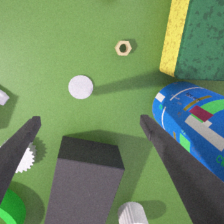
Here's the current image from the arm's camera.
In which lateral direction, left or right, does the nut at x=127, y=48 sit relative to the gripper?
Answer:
Right.
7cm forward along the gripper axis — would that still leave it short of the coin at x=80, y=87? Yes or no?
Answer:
No.
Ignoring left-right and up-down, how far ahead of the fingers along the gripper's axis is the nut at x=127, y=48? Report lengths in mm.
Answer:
Roughly 42mm.
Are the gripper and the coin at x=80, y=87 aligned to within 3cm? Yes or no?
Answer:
Yes.
